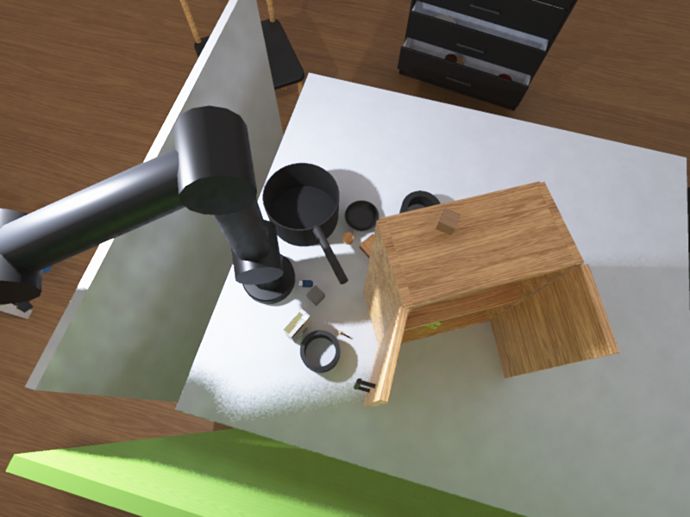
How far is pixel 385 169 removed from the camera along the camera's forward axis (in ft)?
4.063

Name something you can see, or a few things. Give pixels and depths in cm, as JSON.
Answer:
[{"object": "box", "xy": [297, 326], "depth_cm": 98.1}, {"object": "bowl", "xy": [361, 215], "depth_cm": 117.8}, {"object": "cube", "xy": [316, 295], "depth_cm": 106.2}, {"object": "block", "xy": [448, 221], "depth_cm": 66.5}]

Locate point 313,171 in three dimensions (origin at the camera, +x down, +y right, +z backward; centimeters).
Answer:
(-23.9, -8.6, -113.2)

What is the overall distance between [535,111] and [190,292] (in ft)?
7.300

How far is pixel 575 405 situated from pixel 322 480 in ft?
2.135

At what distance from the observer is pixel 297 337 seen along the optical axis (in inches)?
40.72

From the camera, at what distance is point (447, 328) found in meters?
1.055

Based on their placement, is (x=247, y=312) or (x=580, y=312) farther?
(x=247, y=312)

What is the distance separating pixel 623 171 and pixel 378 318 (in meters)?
0.911

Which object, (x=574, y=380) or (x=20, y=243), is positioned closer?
(x=20, y=243)

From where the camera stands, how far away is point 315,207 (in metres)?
1.186

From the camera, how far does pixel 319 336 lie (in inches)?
40.83

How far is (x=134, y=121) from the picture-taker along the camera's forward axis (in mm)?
2400

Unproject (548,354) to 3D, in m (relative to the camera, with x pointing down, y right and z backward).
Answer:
(0.186, 0.394, -0.804)

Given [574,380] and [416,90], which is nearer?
[574,380]

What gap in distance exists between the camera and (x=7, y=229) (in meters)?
0.596

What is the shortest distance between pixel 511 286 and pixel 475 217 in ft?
0.836

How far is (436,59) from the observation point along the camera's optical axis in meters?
2.180
